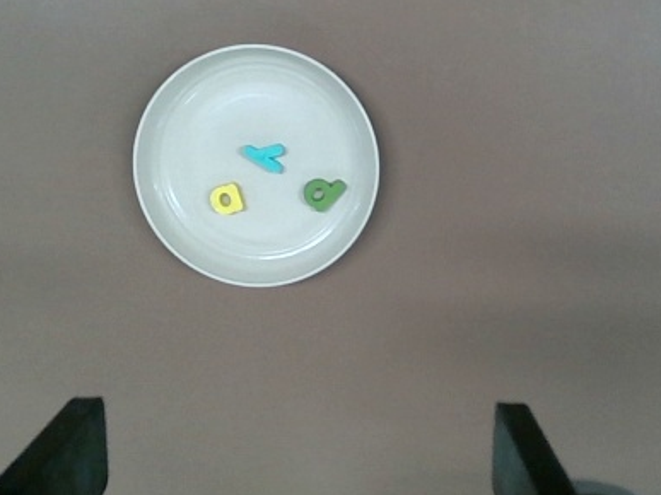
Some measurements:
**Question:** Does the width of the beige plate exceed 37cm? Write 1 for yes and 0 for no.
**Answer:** 0

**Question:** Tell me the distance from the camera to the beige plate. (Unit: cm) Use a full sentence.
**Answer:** Relative to the camera, the beige plate sits at a depth of 55.8cm.

